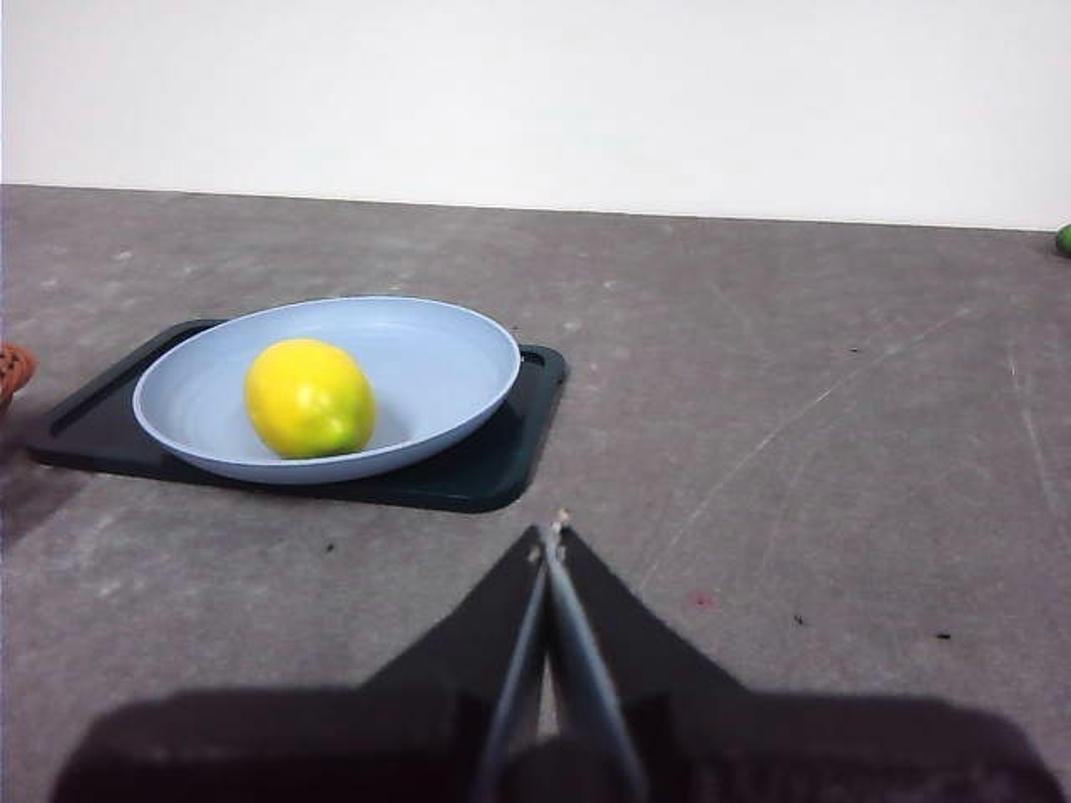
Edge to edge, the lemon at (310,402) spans 2.3 inches.
